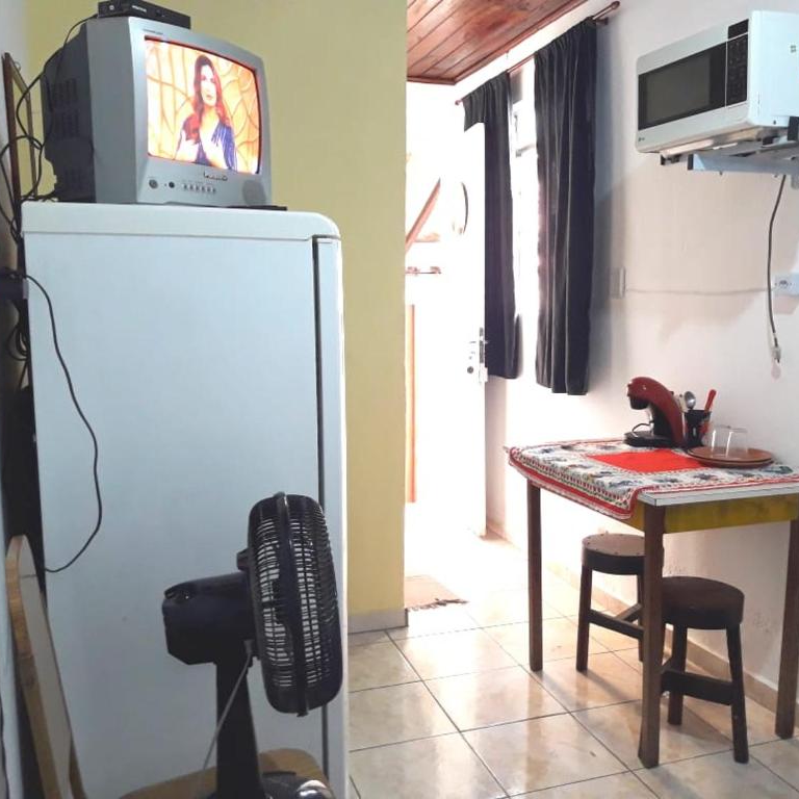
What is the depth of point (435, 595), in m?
3.82
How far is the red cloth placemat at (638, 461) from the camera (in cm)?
268.9
